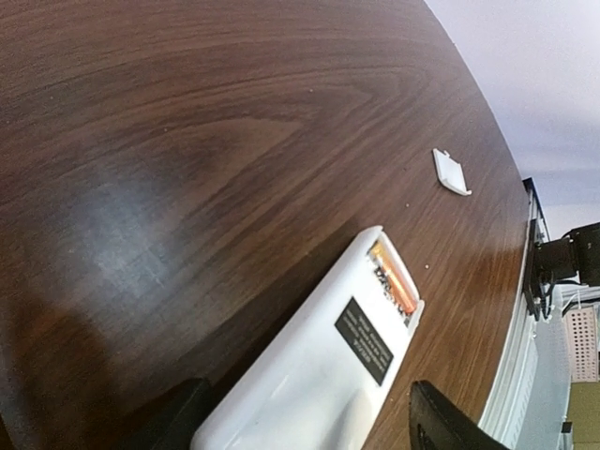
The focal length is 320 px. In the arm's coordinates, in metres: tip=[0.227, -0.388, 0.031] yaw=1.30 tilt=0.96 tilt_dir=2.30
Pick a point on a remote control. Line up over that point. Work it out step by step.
Remote control: pixel (319, 376)
Where the gripper would land: (311, 397)
Gap right in the image: about 0.003 m
Gap up in the image: about 0.007 m
Image right, in the arm's axes = (cos(yaw), sin(yaw)) = (cos(1.30), sin(1.30)) = (0.267, 0.964)
Image up, in the arm's axes = (-sin(yaw), cos(yaw)) = (-0.964, 0.267)
Move = gap right * image right + gap up * image up = 0.003 * (0.267, 0.964) + 0.007 * (-0.964, 0.267) = (-0.006, 0.005) m
Goal = tip + move = (0.227, -0.388) + (-0.006, 0.005) = (0.221, -0.383) m
Distance to move = sqrt((-0.006)^2 + 0.005^2) = 0.008 m
Lined up before moving (within 0.02 m)? 0.008 < 0.02, so yes
